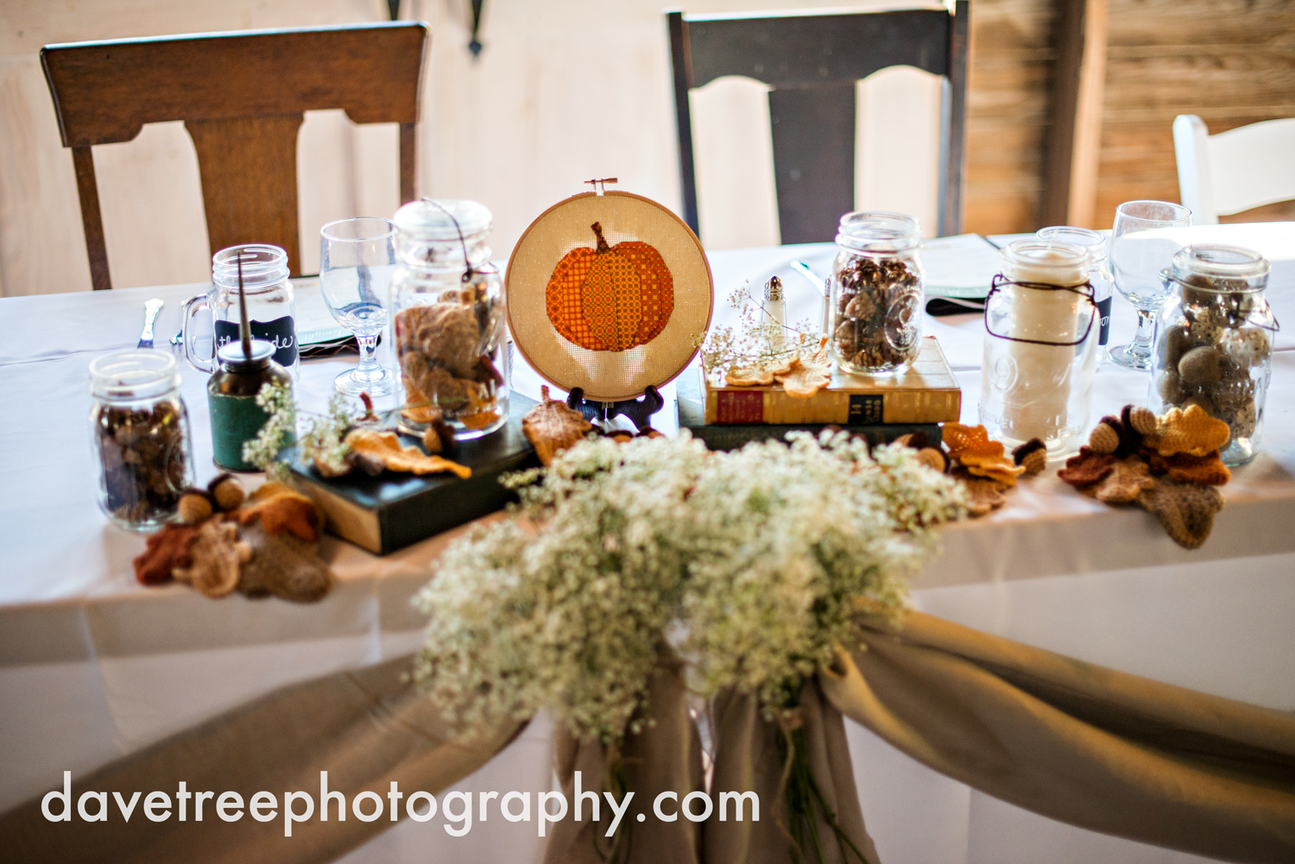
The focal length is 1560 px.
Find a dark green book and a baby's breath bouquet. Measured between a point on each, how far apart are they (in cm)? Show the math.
Dark green book: at (768, 430), depth ≈ 125.1 cm
Baby's breath bouquet: at (565, 591), depth ≈ 101.6 cm
Gap across the image ≈ 18.3 cm
Depth gap = 125.1 − 101.6 = 23.5 cm
Straight-line distance = √(gap across the image² + depth gap²) = √(18.3² + 23.5²) = 29.8 cm
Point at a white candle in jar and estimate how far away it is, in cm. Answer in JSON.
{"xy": [1041, 325], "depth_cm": 124.1}
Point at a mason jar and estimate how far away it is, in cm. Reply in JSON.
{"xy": [448, 318], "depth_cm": 120.9}
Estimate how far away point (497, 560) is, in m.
1.057
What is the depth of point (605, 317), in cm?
133.3
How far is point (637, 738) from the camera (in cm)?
117.2
